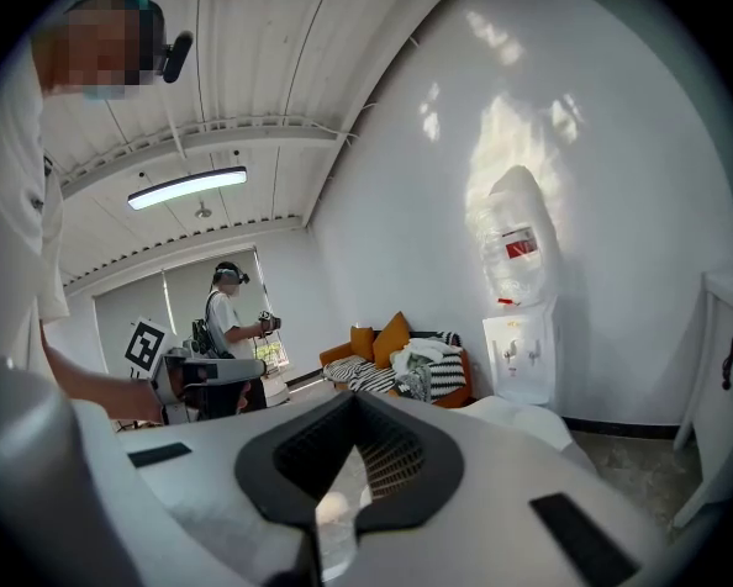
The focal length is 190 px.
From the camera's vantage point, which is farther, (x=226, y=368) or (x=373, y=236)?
(x=373, y=236)

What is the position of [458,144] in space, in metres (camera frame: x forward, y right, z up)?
(0.875, 0.545, 0.874)

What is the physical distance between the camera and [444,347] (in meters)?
1.12

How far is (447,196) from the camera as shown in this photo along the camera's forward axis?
1.06 meters

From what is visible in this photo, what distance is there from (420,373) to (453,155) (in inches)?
51.34

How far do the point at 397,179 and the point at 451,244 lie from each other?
696mm

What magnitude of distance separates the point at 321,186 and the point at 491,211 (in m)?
2.26

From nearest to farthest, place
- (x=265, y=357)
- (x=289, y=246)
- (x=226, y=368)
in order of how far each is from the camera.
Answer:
1. (x=226, y=368)
2. (x=265, y=357)
3. (x=289, y=246)

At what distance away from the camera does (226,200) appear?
1.96 metres

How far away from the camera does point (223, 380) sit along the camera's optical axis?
7.23 inches

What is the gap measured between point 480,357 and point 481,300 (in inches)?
15.51

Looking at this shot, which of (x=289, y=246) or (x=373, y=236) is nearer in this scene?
(x=373, y=236)

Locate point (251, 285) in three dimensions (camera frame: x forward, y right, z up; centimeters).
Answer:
(277.8, -189.9, 13.9)

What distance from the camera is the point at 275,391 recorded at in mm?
2111

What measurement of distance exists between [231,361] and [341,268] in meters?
2.41

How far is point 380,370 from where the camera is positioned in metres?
1.61

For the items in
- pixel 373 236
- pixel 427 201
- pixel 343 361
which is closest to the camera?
pixel 427 201

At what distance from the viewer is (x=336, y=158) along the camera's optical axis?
201.0 cm

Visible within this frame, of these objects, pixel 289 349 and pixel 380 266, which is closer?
pixel 380 266

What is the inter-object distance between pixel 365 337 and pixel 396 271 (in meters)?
0.83

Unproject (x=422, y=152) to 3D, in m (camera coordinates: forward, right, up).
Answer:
(1.091, 0.392, 0.973)

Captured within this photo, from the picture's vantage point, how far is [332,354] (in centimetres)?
230.0

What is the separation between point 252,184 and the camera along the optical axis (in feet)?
6.29
